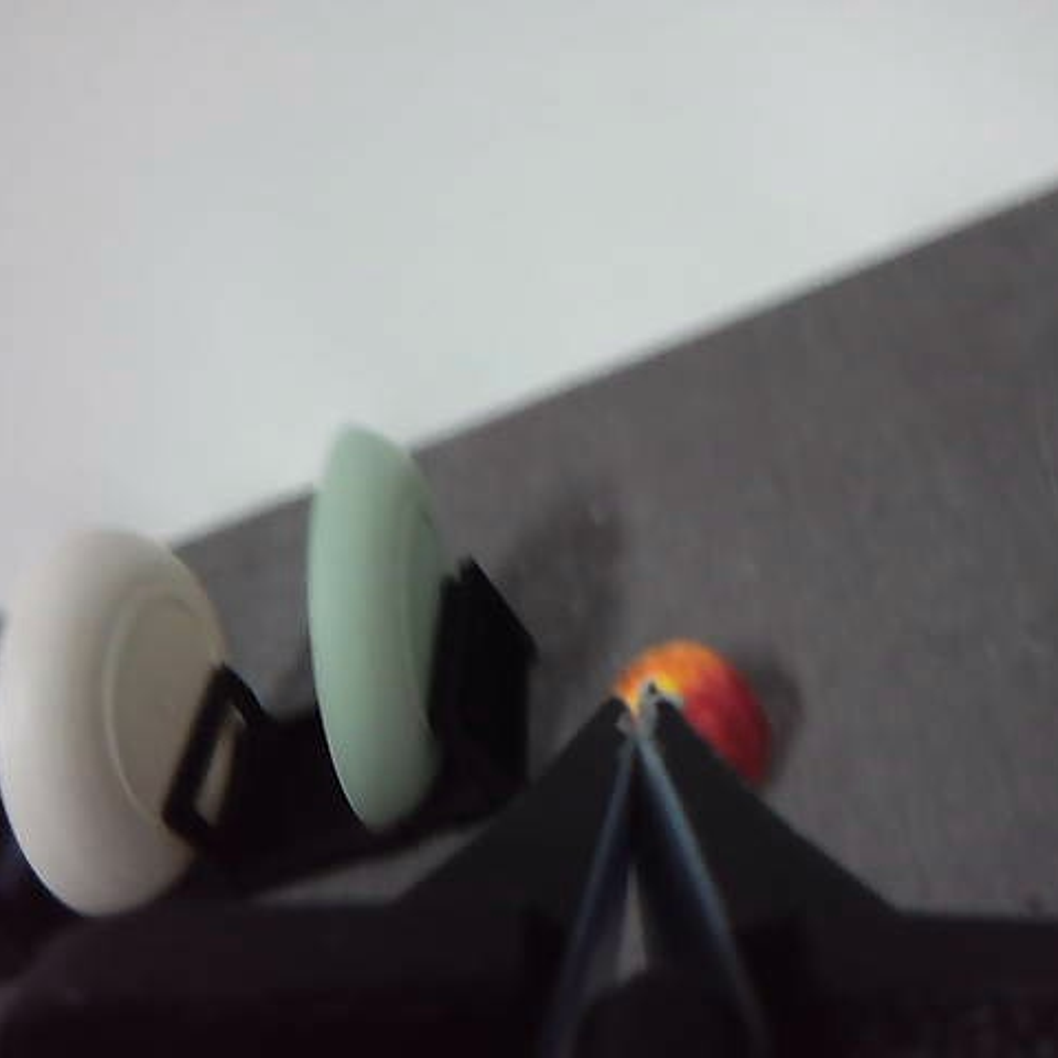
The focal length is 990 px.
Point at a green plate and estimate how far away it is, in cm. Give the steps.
Pixel: (373, 541)
Edge pixels: (376, 435), (376, 827)
Size in pixels = 827 − 435 = 392 px
Actual size ≈ 17.8 cm
Depth = focal length × actual size / size in pixels = 990 × 17.8 / 392 = 45.0 cm
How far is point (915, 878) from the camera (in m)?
0.398
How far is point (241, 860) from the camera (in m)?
0.538
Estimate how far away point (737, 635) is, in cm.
53.3
